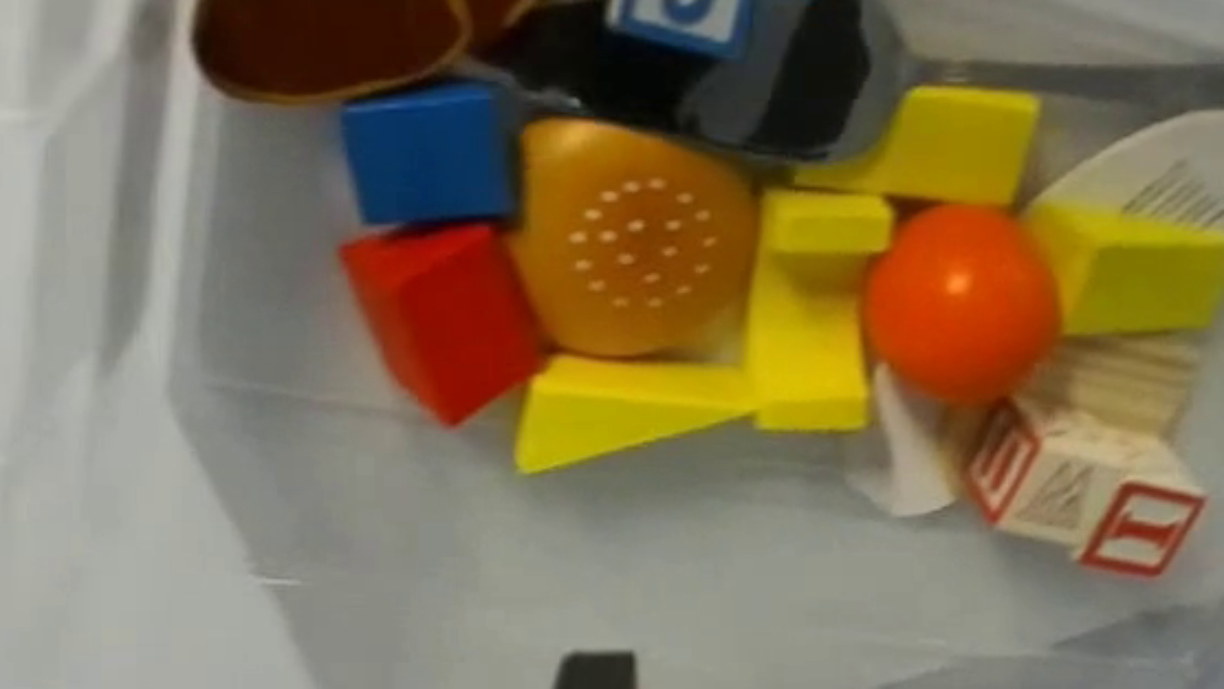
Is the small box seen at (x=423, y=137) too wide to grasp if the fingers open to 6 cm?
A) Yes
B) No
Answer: B
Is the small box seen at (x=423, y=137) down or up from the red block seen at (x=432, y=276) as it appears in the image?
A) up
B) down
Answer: A
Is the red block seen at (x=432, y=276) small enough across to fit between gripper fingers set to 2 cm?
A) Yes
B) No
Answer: B
